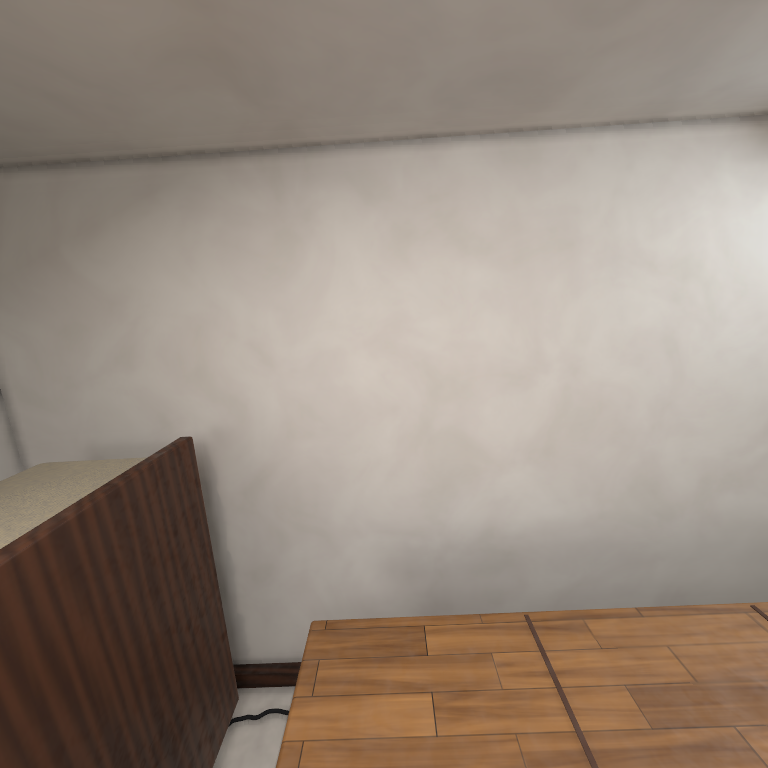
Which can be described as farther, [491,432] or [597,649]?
[491,432]

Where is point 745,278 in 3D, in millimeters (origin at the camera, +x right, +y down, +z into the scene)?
(1345, -392, 1332)

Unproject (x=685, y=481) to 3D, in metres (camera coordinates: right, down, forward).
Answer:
(1.265, 0.409, 1.502)

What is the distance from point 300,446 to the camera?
1486 mm

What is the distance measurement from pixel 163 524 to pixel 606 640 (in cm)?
130.3

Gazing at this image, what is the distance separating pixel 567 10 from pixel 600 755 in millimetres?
1496

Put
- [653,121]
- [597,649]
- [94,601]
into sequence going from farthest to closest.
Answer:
[653,121] > [597,649] > [94,601]

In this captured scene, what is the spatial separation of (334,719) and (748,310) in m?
1.894

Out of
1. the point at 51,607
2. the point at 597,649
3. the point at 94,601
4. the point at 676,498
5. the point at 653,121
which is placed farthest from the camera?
the point at 676,498

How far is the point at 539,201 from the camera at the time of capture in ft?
4.212

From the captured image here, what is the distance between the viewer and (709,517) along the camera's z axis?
5.039 ft

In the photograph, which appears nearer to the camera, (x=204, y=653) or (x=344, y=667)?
(x=344, y=667)

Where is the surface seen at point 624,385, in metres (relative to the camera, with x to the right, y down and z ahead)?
(0.954, 0.006, 1.420)

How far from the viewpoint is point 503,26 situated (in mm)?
760

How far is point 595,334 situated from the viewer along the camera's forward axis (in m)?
1.380

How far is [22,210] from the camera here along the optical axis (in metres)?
1.306

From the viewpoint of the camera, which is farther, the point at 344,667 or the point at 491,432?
the point at 491,432

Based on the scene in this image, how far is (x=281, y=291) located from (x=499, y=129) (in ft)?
3.097

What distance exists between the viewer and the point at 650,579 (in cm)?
160.2

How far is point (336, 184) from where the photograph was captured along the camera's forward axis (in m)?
1.278

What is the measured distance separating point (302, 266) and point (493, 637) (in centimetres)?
132.9

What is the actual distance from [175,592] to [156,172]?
1.435 m

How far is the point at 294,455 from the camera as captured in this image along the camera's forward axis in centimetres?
149.5
